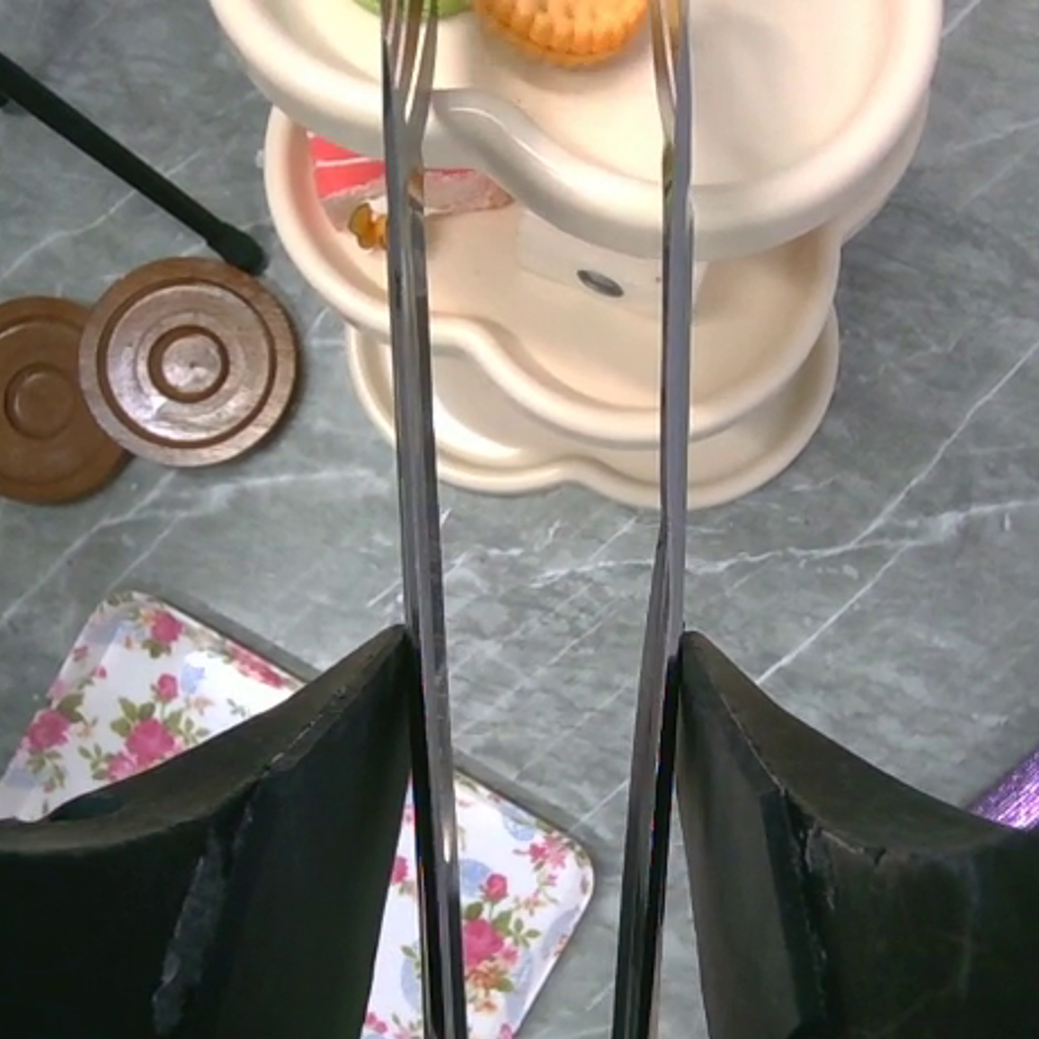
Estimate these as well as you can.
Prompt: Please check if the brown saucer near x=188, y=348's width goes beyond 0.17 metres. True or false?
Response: false

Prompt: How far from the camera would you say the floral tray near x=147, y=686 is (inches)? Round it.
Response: 18 inches

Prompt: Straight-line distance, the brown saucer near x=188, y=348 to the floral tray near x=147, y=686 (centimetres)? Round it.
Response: 18 centimetres

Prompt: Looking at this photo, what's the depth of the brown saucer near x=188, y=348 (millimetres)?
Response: 459 millimetres

